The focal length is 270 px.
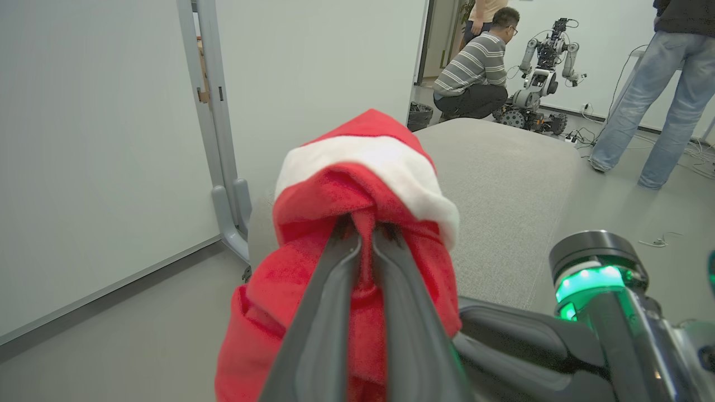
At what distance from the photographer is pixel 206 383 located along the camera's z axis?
0.54 meters

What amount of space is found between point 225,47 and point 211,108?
15.2 centimetres

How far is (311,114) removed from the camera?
37.20 inches

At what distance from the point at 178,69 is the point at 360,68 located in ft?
2.12

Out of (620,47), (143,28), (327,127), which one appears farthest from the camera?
(620,47)

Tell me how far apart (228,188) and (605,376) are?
855 millimetres

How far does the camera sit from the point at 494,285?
37.7 cm

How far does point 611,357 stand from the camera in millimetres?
93

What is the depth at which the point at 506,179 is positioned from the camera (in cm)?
65.1

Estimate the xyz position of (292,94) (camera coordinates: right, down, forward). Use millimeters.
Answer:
(-206, -306, 857)

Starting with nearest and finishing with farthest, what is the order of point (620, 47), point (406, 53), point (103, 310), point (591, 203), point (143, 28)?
point (143, 28)
point (103, 310)
point (406, 53)
point (591, 203)
point (620, 47)

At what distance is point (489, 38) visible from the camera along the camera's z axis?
182.0 cm

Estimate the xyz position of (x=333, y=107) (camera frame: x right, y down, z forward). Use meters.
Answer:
(-0.091, -0.313, 1.020)

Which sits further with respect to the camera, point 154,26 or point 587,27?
point 587,27

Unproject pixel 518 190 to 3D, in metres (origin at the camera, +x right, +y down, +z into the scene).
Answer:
(0.357, -0.003, 0.611)

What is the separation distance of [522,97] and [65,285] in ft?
8.93

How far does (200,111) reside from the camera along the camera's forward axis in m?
0.67

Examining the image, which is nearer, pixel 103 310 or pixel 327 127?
pixel 103 310

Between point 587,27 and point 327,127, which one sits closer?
point 327,127

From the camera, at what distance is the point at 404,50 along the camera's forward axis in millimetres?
1237

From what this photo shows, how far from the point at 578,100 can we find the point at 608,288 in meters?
3.76

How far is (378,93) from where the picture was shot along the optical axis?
1.20 m

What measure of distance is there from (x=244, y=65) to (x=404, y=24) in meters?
0.78
